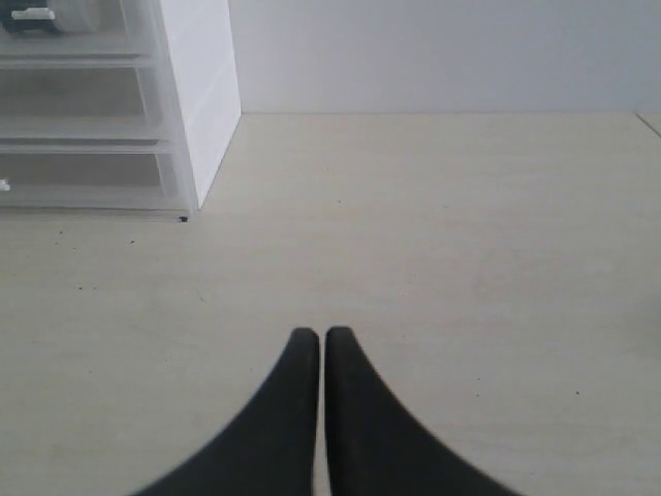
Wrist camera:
Q: Report the depth value at the spot at (x=53, y=28).
A) 594 mm
B) 392 mm
C) 899 mm
A: B
Q: How far away from the viewer does the spot at (x=355, y=303) sit?
A) 382 mm
B) 92 mm
C) 188 mm
D) 778 mm
A: A
Q: camera to the spot at (x=239, y=395) distance pls
A) 319 mm
B) 581 mm
C) 1059 mm
D) 175 mm
A: A
Q: I want to know how far the spot at (x=247, y=27) is from the camera.
A) 1198 mm
B) 616 mm
A: B
Q: Check whether the distance from the camera to the spot at (x=285, y=287) is below 900 mm.
A) No
B) Yes
A: B
Q: How far into the scene is the spot at (x=591, y=73), counting from the camera?
A) 625 mm
B) 1275 mm
C) 151 mm
D) 307 mm
A: A
